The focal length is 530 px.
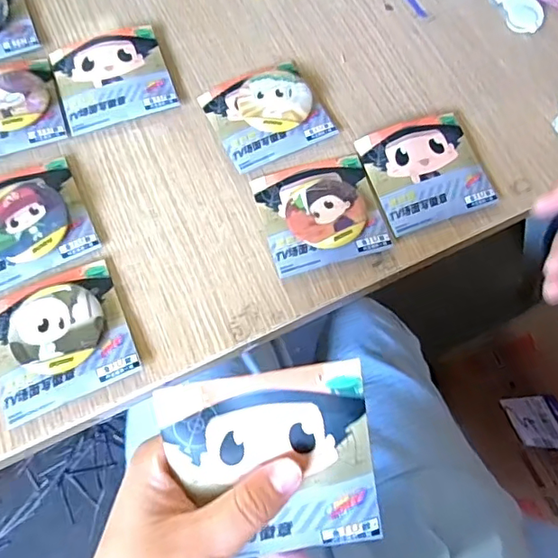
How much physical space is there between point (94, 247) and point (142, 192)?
53 millimetres

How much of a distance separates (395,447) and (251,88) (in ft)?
1.141

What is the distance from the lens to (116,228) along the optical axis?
379mm

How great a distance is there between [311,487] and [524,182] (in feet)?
0.929

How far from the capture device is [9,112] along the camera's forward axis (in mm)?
393

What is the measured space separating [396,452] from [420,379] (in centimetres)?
10.3

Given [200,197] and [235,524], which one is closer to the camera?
[235,524]

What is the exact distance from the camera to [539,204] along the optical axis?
0.258 m

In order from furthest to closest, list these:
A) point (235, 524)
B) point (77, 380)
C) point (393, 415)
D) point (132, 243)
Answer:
point (393, 415) → point (132, 243) → point (77, 380) → point (235, 524)

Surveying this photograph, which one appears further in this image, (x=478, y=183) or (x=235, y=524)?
(x=478, y=183)

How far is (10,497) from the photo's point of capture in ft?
3.225

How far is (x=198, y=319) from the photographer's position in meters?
0.358

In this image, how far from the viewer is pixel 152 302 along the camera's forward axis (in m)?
0.362

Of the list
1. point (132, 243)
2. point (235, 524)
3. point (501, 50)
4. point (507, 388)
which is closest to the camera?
point (235, 524)

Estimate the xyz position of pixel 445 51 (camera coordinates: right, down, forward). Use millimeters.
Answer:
(143, -194, 430)

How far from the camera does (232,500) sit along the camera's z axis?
211mm

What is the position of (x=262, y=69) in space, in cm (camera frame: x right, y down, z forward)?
(-1.3, -17.2, 42.3)

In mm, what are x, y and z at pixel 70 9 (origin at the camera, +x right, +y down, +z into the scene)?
(-176, -229, 444)

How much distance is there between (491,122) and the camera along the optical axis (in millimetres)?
403

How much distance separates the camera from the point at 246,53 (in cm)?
42.9

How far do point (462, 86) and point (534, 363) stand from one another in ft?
1.305

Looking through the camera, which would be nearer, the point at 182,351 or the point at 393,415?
the point at 182,351

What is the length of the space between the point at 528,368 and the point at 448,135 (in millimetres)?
414
